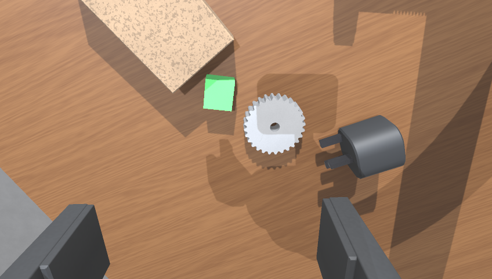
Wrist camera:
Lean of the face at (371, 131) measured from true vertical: 5 degrees
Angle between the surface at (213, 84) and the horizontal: 0 degrees
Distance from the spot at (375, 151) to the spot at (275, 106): 82 mm
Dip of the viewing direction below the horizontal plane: 63 degrees
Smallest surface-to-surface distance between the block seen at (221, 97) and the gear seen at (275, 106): 13 mm
